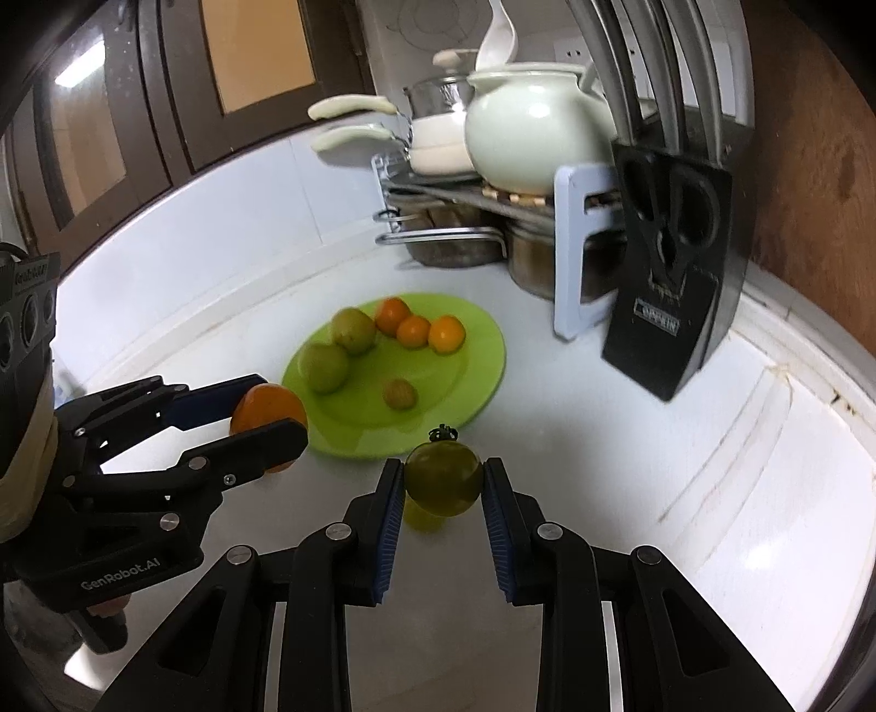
Camera directions only: what left/right, up/down and forward/back move takes the plate located at [351, 421] to the small fruit located at [448, 332]? Measure in centimeters. right 8 cm, up 8 cm, forward 3 cm
Does the width of the small fruit located at [448, 332] exceed 9 cm? nope
